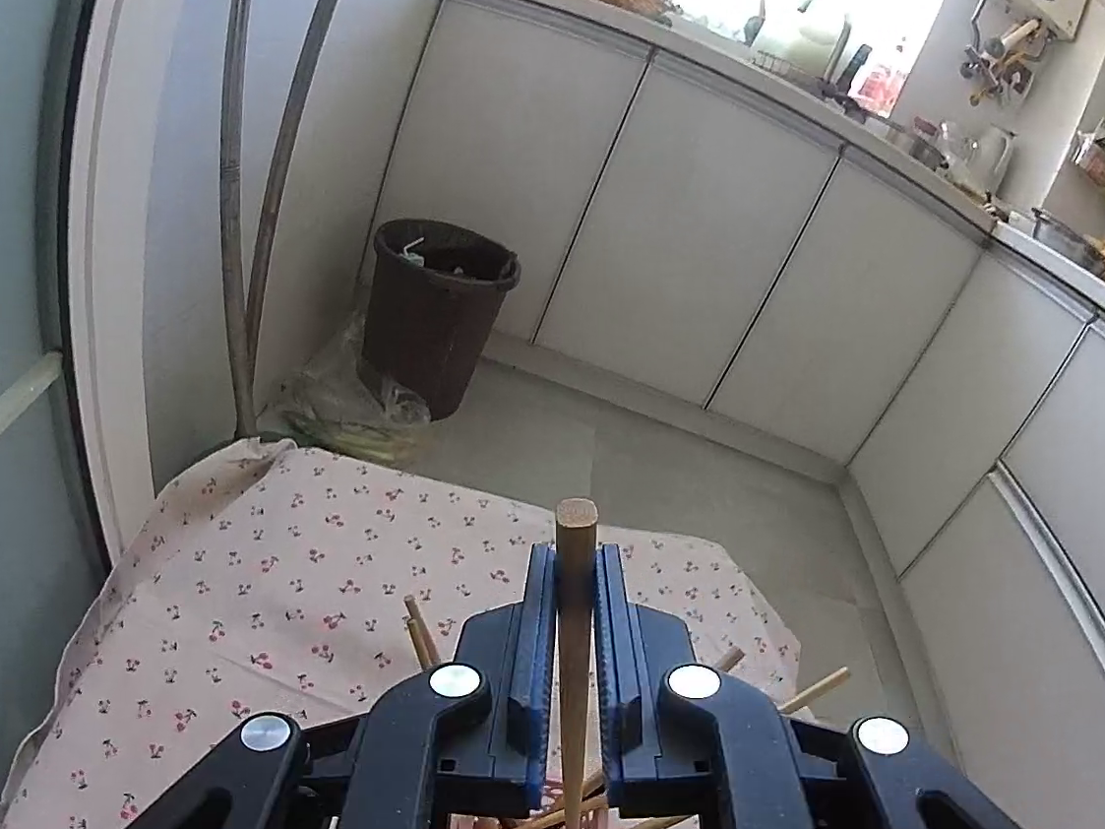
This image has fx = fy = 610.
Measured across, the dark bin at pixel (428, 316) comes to twenty-one centimetres.
